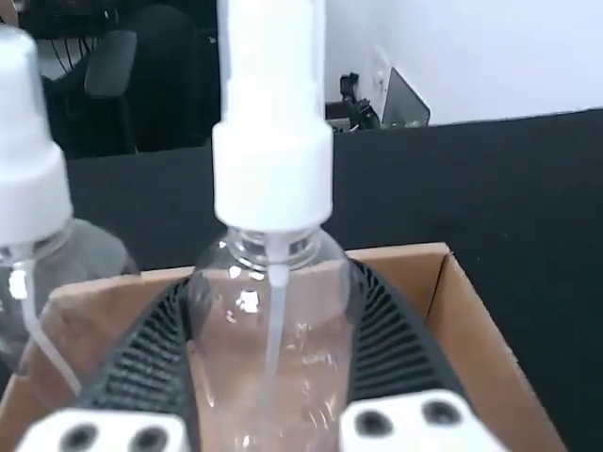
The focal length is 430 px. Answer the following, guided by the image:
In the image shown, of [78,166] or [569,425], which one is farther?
[78,166]

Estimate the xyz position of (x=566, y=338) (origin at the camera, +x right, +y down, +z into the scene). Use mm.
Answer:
(121, 52, 192)

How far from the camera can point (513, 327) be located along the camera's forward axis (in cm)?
19.8

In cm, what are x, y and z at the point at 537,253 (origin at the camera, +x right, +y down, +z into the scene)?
(12.8, 1.7, 22.9)

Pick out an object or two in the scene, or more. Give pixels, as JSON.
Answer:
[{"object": "capped bottle", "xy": [306, 378]}]

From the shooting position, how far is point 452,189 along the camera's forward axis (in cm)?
27.0

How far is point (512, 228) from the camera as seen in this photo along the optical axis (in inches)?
9.59

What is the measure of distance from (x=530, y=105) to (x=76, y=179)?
0.703 metres

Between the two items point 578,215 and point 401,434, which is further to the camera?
point 578,215

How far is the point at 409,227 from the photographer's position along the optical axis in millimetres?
247

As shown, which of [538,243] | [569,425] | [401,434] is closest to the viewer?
[401,434]

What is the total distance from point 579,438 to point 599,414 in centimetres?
1.5

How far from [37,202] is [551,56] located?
747 mm

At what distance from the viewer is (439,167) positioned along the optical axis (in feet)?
0.936

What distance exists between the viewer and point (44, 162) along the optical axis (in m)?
0.101

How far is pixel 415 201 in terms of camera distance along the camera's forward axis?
26.4 centimetres

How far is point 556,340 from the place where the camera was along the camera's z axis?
0.192 metres

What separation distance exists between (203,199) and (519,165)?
207 mm
